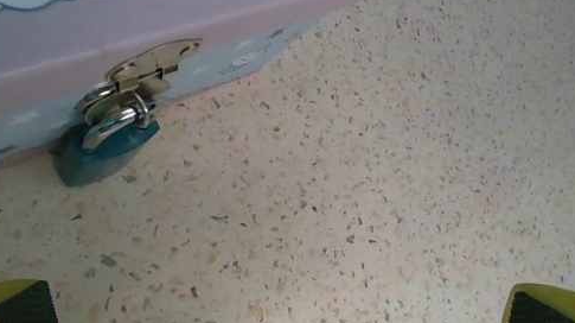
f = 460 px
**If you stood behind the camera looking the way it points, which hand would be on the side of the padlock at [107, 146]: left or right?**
left

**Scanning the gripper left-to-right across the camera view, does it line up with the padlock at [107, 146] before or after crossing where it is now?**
before

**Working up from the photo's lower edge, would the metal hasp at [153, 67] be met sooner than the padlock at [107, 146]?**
no

